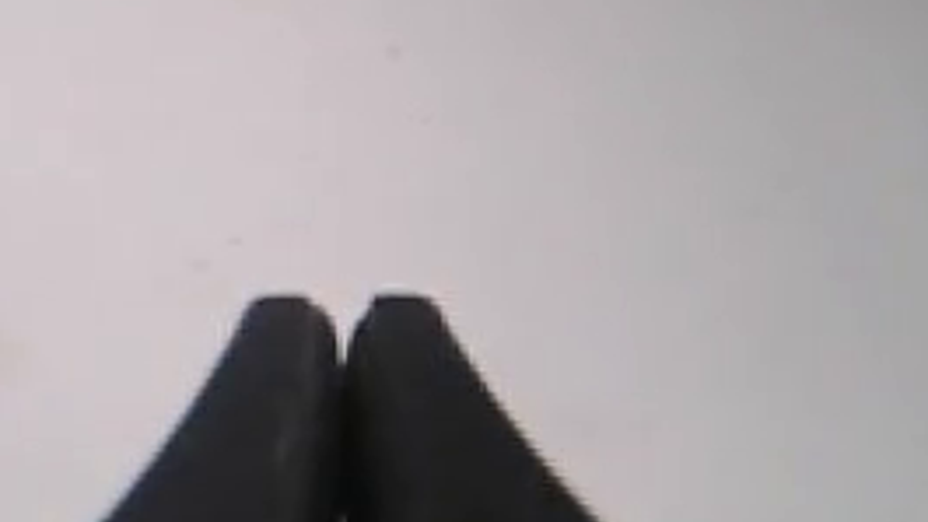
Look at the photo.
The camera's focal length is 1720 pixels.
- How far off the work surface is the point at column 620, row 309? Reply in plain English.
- It's 0.0 cm up.
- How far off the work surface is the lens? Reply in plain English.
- It's 37.4 cm up.
